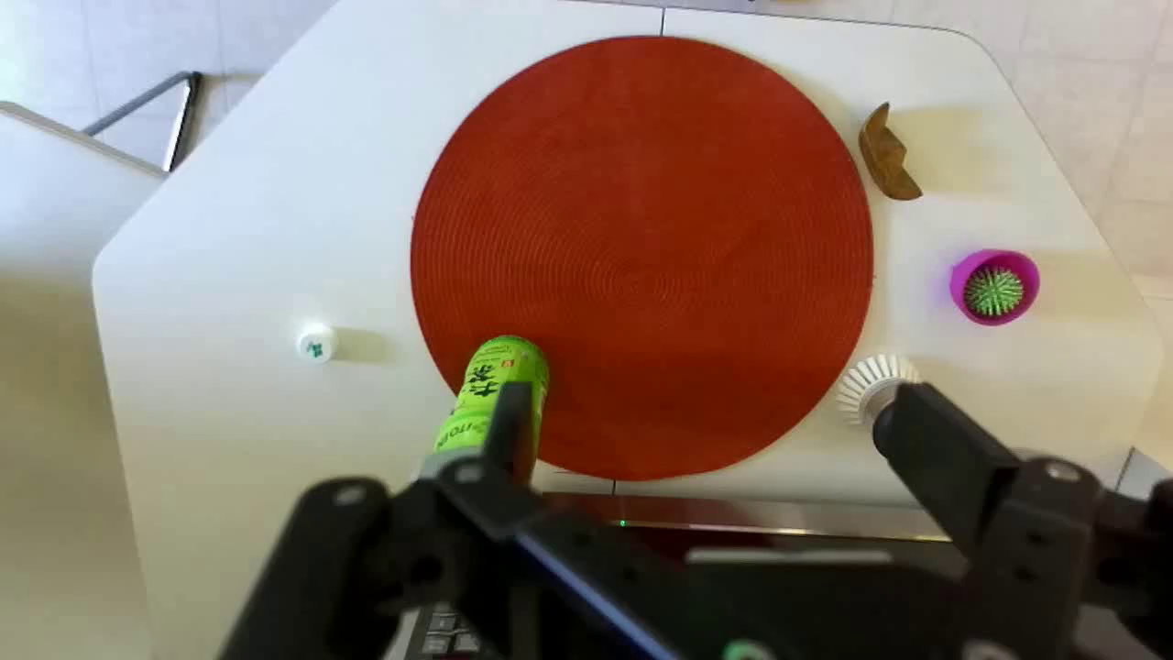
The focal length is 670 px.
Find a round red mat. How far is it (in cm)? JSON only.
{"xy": [641, 262], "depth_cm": 54.6}
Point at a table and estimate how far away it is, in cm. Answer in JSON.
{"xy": [228, 248], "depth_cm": 54.9}
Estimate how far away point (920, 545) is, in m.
0.568
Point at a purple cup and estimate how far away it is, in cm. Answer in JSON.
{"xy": [1032, 280], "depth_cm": 52.0}
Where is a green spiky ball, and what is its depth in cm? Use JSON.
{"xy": [994, 292], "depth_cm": 52.6}
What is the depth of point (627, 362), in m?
0.575
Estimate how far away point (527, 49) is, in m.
0.493
